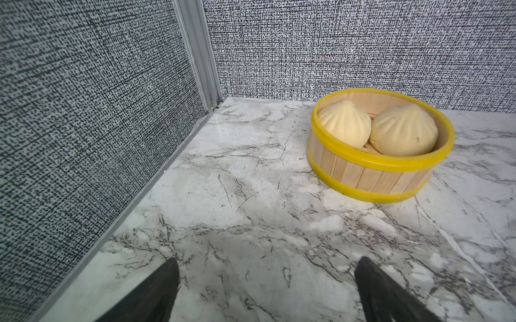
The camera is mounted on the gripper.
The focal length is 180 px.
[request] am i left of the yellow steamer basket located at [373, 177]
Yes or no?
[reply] Yes
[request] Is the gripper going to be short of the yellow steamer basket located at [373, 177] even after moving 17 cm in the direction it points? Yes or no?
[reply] No
